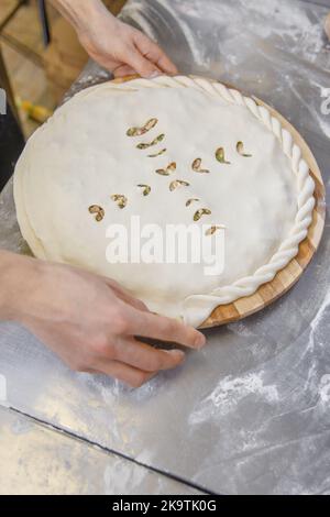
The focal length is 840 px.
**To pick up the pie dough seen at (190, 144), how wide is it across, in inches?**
13.8 inches

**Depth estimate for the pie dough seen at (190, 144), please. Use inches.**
39.7 inches

